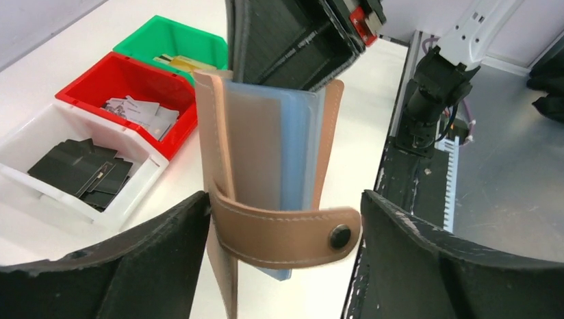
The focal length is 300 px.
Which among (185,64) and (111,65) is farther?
(185,64)

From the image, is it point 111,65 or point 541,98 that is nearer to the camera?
point 111,65

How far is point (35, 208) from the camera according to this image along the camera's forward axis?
1.363 feet

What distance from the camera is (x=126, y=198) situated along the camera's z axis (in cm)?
39.6

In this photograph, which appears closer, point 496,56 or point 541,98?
point 541,98

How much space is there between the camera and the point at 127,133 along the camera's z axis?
0.406m

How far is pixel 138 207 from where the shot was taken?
1.404ft

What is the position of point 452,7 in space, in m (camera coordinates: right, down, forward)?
(0.400, -0.357, 0.681)

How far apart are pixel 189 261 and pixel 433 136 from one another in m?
0.535

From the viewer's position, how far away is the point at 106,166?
43.9 cm

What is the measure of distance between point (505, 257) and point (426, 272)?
0.062ft

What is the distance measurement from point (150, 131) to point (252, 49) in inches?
15.09

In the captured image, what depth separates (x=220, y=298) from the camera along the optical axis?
373 mm

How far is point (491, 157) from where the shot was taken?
0.536 meters

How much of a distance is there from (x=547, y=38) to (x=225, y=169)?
2.815 ft

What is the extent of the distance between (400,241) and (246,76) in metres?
0.107

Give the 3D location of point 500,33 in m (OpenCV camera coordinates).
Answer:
(0.512, -0.294, 0.674)

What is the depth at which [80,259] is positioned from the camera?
0.070 m

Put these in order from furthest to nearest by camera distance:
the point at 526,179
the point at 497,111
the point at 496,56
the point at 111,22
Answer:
the point at 496,56
the point at 111,22
the point at 497,111
the point at 526,179

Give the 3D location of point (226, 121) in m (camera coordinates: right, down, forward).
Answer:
(-0.022, -0.015, 0.119)

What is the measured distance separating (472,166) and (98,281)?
1.957 feet

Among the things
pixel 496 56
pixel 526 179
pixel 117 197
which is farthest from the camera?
pixel 496 56

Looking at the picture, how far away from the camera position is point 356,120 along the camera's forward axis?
559 mm
